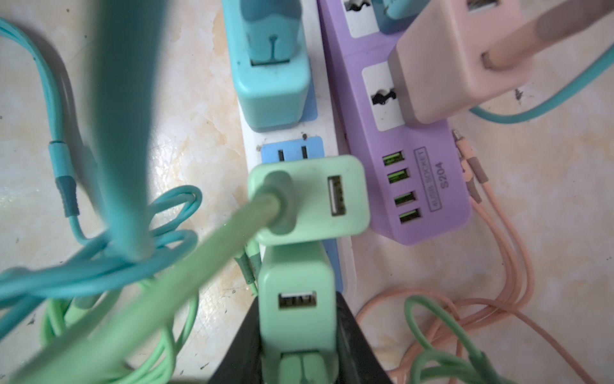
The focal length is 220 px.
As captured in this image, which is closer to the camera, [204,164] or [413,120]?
[413,120]

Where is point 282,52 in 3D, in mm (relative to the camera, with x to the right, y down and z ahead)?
(-5, -40, 70)

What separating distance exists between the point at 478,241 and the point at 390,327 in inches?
3.39

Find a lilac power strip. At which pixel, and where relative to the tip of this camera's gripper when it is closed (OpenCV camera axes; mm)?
(429,213), offset (75, -34, 26)

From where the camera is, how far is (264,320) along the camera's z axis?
7.1cm

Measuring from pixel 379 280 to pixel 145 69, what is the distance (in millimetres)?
204

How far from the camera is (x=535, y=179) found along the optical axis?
0.16 meters

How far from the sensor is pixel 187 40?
14.1cm

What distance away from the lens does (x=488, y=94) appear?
0.07 m

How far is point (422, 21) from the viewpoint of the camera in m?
0.08

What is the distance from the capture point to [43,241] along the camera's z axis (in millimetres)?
136

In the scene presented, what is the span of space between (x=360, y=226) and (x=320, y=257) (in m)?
0.02

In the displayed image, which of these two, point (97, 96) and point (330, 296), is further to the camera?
point (97, 96)

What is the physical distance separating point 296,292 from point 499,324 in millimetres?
182

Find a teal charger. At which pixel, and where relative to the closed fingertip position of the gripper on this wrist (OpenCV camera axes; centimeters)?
(272, 90), offset (-0.8, -8.0, -2.0)

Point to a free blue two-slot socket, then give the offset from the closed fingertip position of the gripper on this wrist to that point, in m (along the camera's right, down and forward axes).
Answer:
[292, 153], offset (-0.002, -0.065, 0.021)

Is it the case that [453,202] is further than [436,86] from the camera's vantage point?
Yes

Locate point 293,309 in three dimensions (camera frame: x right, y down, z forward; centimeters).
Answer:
(-0.2, 3.9, 7.0)

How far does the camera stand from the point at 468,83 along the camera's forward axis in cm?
7.4

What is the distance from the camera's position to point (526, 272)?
0.521ft
